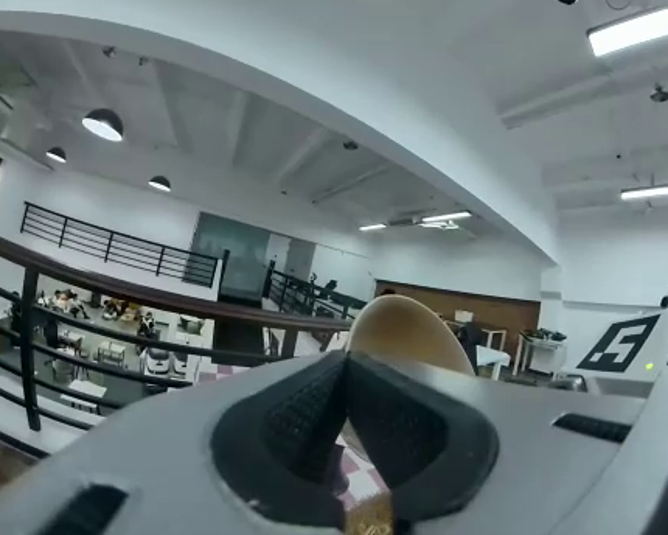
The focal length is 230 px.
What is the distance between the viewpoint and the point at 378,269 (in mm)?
7276

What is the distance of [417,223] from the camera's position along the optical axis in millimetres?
5380

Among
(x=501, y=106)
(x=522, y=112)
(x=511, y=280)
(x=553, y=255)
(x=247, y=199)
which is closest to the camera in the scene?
(x=522, y=112)

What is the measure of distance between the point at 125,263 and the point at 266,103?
5424 mm

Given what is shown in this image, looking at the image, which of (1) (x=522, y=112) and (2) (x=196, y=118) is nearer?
(1) (x=522, y=112)

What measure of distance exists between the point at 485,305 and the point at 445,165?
4388mm

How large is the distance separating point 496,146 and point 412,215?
3.854 meters

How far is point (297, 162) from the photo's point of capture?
487.9 cm

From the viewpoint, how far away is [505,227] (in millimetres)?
2427

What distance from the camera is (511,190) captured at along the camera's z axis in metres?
2.283

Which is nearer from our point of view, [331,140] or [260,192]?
[331,140]

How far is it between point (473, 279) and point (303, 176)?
4.881m

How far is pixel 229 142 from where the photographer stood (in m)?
4.519

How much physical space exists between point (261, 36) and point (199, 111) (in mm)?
3667

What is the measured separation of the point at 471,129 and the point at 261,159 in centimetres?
470.7

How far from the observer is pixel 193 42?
75.2 cm

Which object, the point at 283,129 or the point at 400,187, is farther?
the point at 400,187

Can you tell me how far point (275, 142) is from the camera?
14.185 ft

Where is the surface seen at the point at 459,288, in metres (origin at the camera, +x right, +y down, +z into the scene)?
(3.037, 0.570, 5.331)

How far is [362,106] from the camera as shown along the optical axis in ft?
4.056

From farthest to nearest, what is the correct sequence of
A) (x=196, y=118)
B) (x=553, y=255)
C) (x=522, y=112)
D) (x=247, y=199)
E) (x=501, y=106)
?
(x=247, y=199), (x=196, y=118), (x=553, y=255), (x=501, y=106), (x=522, y=112)

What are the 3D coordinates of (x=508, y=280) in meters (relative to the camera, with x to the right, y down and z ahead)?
(3.815, 0.386, 4.440)

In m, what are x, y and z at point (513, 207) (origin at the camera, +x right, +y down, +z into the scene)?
(2.132, -0.658, 2.296)
